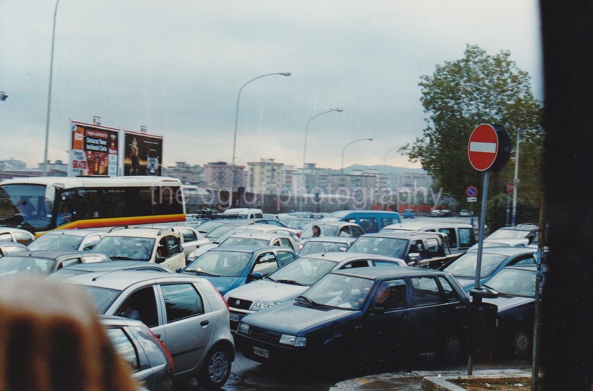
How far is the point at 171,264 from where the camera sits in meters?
13.1

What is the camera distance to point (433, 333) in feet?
27.2

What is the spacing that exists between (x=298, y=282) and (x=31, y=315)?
9.37 metres

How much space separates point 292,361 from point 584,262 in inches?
143

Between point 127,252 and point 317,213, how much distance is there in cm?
4029

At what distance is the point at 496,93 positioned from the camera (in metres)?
24.3

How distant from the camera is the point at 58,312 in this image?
3.39 ft

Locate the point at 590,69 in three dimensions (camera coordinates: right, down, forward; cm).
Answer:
(297, -127, 558)

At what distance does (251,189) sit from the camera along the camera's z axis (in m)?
63.8

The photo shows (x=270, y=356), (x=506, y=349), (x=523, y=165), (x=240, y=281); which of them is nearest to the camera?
(x=270, y=356)

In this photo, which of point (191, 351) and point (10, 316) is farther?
point (191, 351)

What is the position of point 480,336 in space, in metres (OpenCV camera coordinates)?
(2.15, 1.65, 6.48)

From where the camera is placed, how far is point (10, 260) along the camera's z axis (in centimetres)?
876

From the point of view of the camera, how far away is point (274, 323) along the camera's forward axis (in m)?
7.56

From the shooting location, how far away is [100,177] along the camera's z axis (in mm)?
22750

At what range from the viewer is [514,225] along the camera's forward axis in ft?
119

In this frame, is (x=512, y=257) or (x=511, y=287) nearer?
(x=511, y=287)

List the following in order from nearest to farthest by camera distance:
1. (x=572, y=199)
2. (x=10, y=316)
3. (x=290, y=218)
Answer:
(x=10, y=316) → (x=572, y=199) → (x=290, y=218)

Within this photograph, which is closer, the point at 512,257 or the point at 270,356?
the point at 270,356

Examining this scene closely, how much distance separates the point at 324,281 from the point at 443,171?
1697 cm

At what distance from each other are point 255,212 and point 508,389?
26.4 metres

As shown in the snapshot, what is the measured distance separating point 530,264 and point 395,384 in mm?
6666

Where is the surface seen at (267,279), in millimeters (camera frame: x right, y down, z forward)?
(-560, 1613, 10648)
